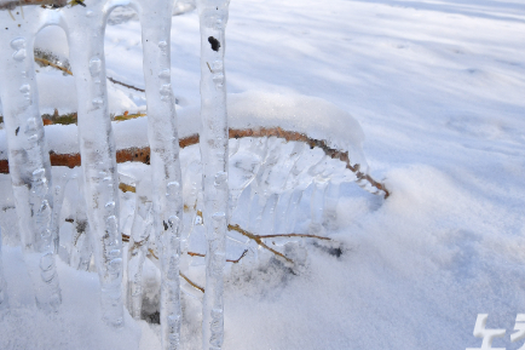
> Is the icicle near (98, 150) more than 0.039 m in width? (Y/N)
N
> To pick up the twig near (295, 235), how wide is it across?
0.004 m or so.
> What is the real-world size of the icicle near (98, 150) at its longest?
Maybe 0.249 m.
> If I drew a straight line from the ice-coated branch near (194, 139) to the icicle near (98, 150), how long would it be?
My estimate is 0.121 m.
